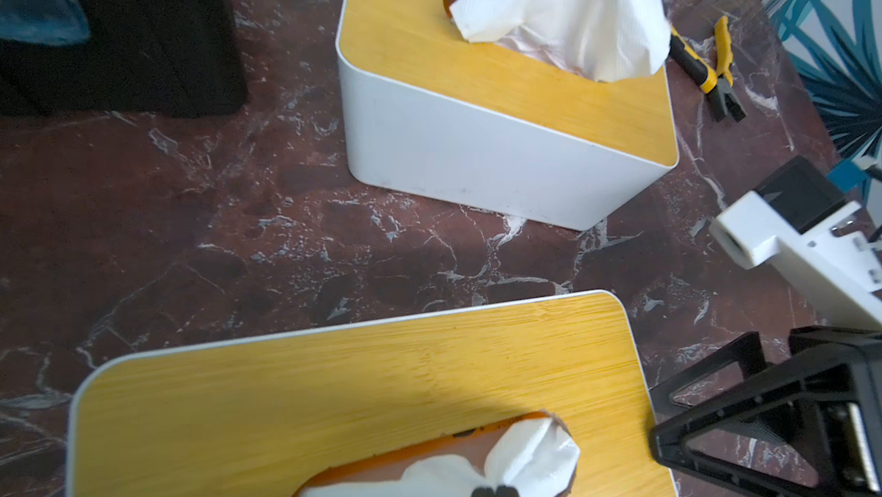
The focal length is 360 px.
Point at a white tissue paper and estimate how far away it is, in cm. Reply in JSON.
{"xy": [590, 28], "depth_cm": 19.5}
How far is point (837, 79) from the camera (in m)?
0.57
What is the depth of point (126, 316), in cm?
18.9
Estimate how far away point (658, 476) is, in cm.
16.6
